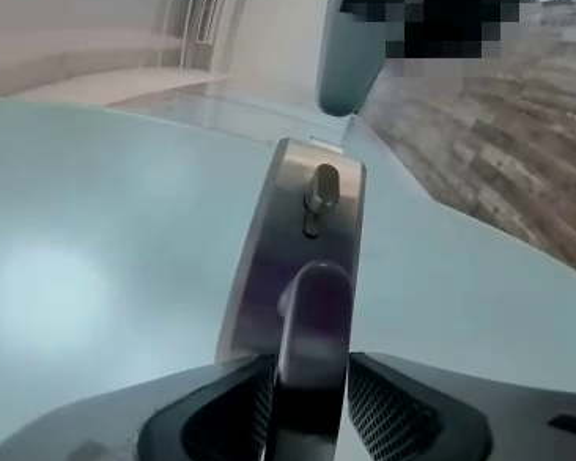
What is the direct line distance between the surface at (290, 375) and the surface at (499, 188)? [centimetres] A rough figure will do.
~144cm
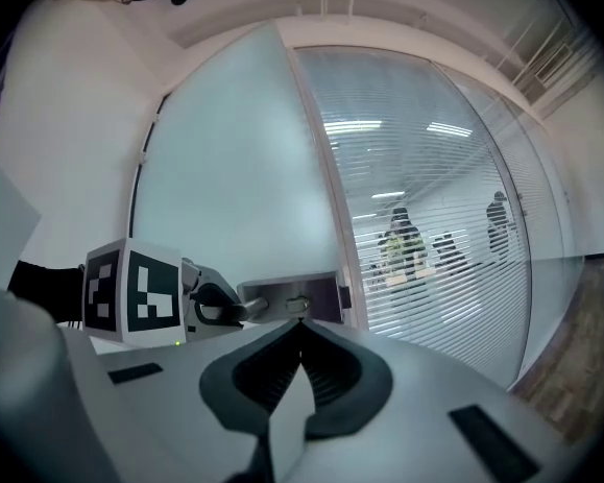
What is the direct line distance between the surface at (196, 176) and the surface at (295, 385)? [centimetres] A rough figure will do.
~77cm
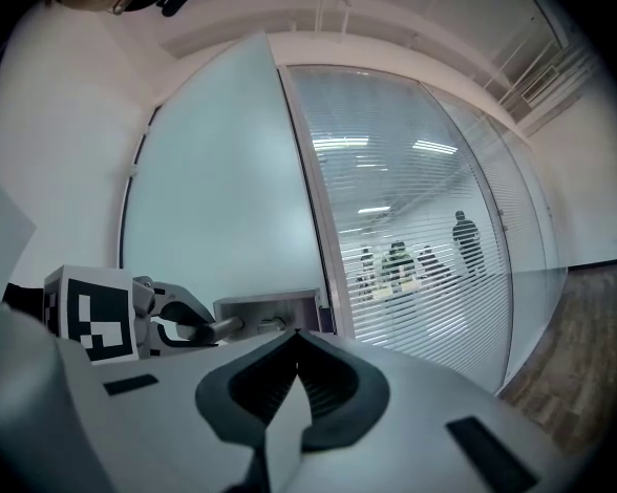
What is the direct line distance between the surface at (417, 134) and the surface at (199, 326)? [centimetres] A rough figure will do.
~110cm
